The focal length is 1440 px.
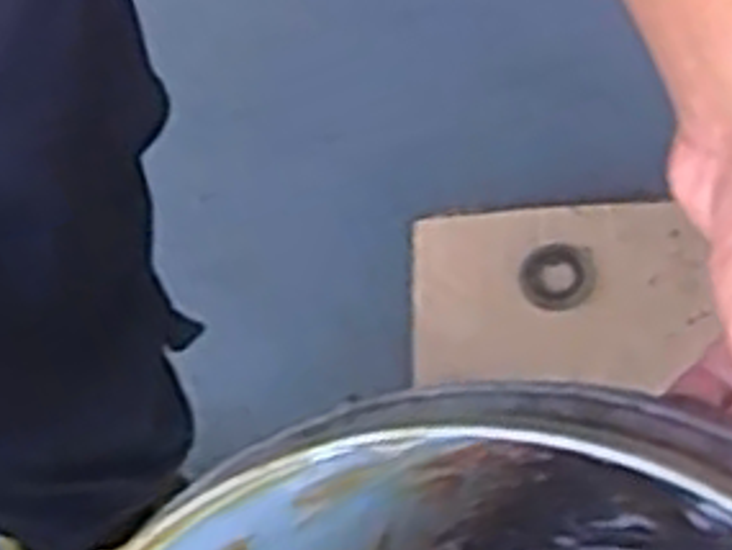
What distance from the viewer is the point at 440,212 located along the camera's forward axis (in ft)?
3.788

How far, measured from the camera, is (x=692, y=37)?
0.318m

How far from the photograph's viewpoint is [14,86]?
57.5cm

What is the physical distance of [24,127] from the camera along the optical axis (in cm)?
59.2

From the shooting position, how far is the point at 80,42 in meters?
0.619

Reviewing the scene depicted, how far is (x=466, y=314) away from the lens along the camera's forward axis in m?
1.114

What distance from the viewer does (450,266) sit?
44.68 inches

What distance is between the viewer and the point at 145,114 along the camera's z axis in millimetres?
702

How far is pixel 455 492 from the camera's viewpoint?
57.9cm

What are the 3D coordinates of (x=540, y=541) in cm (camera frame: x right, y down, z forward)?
(8.4, 12.8, 68.7)
